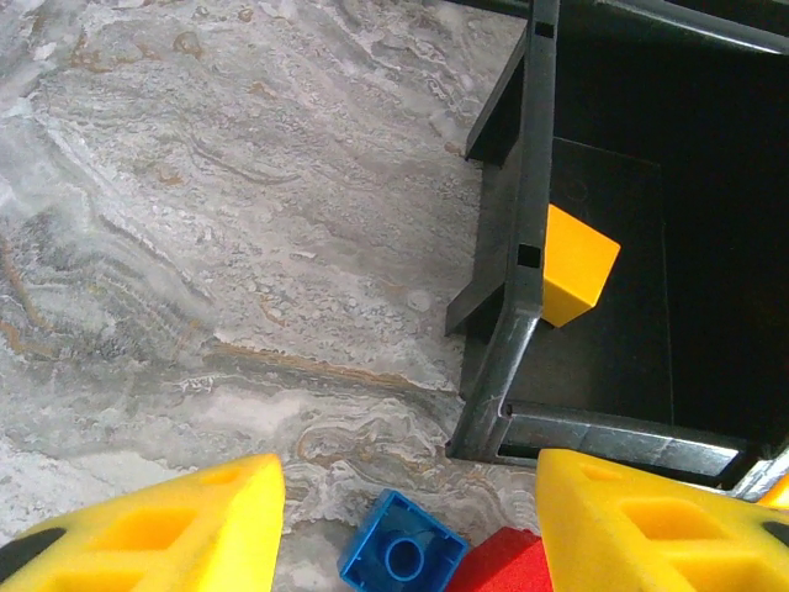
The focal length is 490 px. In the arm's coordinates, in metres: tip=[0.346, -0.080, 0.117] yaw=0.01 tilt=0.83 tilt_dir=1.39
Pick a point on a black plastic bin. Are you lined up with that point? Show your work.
Black plastic bin: at (636, 114)
Going straight down, the gripper lands at: (352, 480)
Offset right in the image: about 0.131 m
Offset up in the image: about 0.170 m
Image right, in the arm's axes = (cos(yaw), sin(yaw)) = (cos(0.01), sin(0.01)) = (1.000, 0.010)
Image up, in the arm's axes = (-sin(yaw), cos(yaw)) = (-0.010, 1.000)
Move = offset right * image right + offset up * image up = 0.131 * (1.000, 0.010) + 0.170 * (-0.010, 1.000) = (0.129, 0.171) m
Target = tip + move = (0.346, -0.080) + (0.129, 0.171) = (0.475, 0.091) m
Distance to move = sqrt(0.129^2 + 0.171^2) = 0.214 m
Lined up (within 0.02 m)? 0.214 >= 0.02, so no
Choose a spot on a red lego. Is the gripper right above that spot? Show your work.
Red lego: at (508, 564)
Going straight down, the gripper lands at: (352, 480)
Offset right in the image: about 0.049 m
Offset up in the image: about -0.026 m
Image right, in the arm's axes = (cos(yaw), sin(yaw)) = (cos(0.01), sin(0.01)) = (1.000, 0.010)
Image up, in the arm's axes = (-sin(yaw), cos(yaw)) = (-0.010, 1.000)
Move = offset right * image right + offset up * image up = 0.049 * (1.000, 0.010) + (-0.026) * (-0.010, 1.000) = (0.049, -0.026) m
Target = tip + move = (0.346, -0.080) + (0.049, -0.026) = (0.395, -0.106) m
Distance to move = sqrt(0.049^2 + (-0.026)^2) = 0.055 m
Lined up (within 0.02 m)? 0.055 >= 0.02, so no
